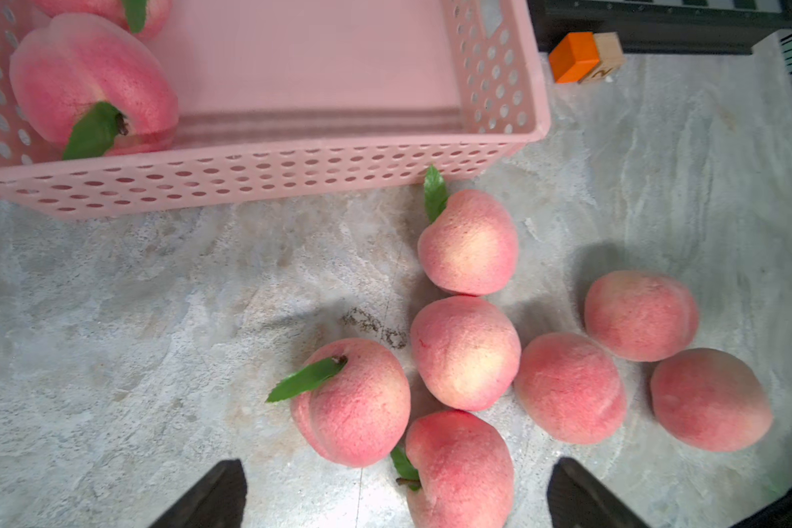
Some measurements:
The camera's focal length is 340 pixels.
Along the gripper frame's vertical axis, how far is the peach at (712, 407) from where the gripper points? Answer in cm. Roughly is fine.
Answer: Down by 12 cm.
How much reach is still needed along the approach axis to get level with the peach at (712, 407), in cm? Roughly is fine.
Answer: 14 cm.
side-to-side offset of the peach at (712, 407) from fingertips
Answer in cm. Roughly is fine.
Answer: Right by 26 cm.
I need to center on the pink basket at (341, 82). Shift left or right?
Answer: Left.
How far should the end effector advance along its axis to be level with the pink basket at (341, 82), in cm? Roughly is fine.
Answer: 26 cm.
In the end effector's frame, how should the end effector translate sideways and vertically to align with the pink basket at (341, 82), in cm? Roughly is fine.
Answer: Left by 4 cm, up by 10 cm.
